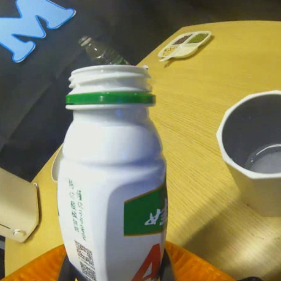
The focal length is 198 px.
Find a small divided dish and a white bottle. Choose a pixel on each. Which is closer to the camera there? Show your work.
Small divided dish: pixel (185, 44), depth ≈ 49.7 cm
White bottle: pixel (112, 182), depth ≈ 7.3 cm
Comparison: 7.3 < 49.7
Answer: white bottle
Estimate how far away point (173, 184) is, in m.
0.26
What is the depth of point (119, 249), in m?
0.08
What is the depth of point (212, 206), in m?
0.20
